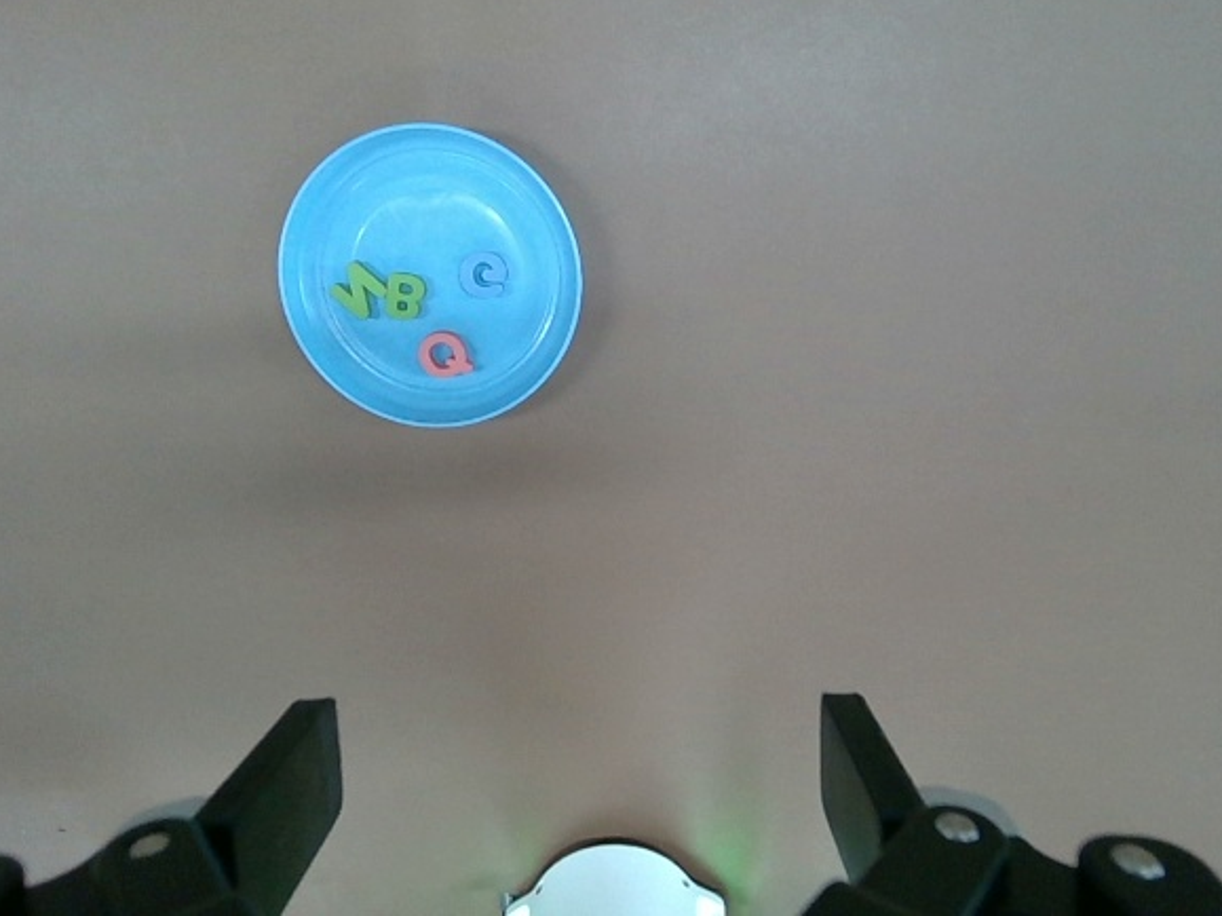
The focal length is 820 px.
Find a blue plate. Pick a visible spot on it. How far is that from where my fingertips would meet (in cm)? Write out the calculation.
Where the fingertips would meet: pixel (579, 710), depth ≈ 16.4 cm
Blue plate: pixel (429, 271), depth ≈ 55.1 cm
Ahead = object depth - fingertip depth = 55.1 - 16.4 = 38.7 cm
Right of the fingertips ≈ -12.7 cm
Down from the fingertips ≈ -15.5 cm
Total distance = sqrt(ahead^2 + right^2 + down^2) = sqrt(38.7^2 + (-12.7)^2 + (-15.5)^2) = 43.6 cm
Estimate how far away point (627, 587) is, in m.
0.621
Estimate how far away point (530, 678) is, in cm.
64.1
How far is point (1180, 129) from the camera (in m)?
0.535
